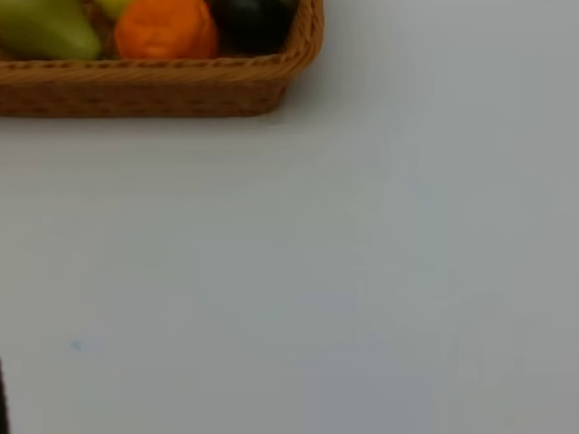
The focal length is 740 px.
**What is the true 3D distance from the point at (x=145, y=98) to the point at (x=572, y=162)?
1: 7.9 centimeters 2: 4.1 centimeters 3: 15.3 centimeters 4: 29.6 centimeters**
4

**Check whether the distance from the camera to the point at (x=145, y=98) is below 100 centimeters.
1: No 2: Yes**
2

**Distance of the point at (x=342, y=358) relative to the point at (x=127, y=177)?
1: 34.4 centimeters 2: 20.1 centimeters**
2

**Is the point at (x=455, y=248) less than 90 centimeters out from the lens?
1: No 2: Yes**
2

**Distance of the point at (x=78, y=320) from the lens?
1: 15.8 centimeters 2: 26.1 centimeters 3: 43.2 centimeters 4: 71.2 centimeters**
3

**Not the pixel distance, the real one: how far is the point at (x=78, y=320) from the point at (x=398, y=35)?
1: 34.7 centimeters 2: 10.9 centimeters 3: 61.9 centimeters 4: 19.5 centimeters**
1

